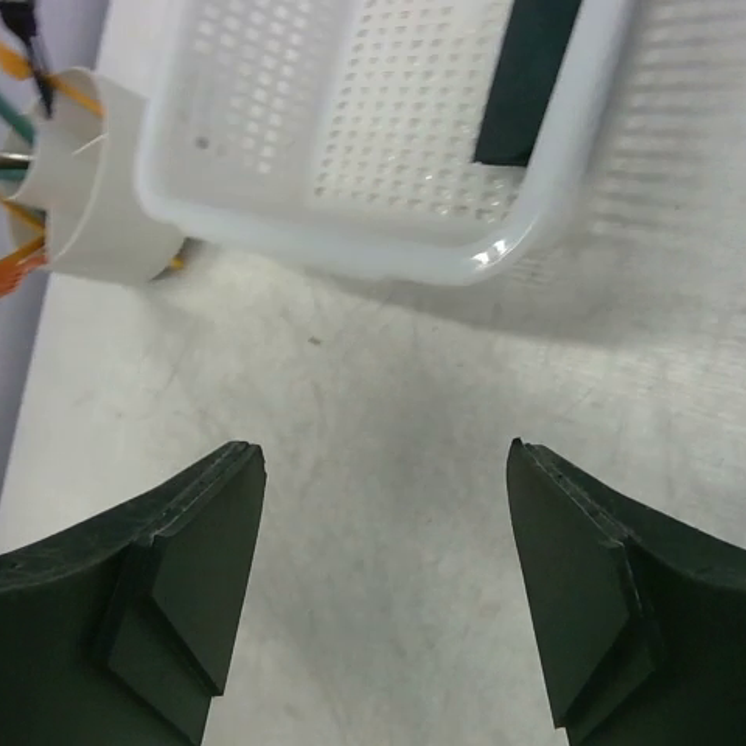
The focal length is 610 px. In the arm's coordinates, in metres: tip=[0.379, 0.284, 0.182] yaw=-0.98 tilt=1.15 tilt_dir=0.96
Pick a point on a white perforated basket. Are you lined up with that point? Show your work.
White perforated basket: pixel (311, 128)
Spot straight below the gripper: (607, 456)
Gap right in the picture ≈ -0.178 m
Gap up in the picture ≈ 0.217 m
Picture right, in the arm's axes = (cos(yaw), sin(yaw)) = (cos(-0.98), sin(-0.98)) = (0.557, -0.830)
Picture up, in the arm's axes = (-sin(yaw), cos(yaw)) = (0.830, 0.557)
Move = gap right × picture right + gap up × picture up = -0.178 × (0.557, -0.830) + 0.217 × (0.830, 0.557) = (0.081, 0.269) m
Goal = tip + move = (0.379, 0.284) + (0.081, 0.269) = (0.460, 0.553) m
Length of the move = √(0.081² + 0.269²) = 0.281 m
Lined up (within 0.02 m)? 0.281 ≥ 0.02, so no
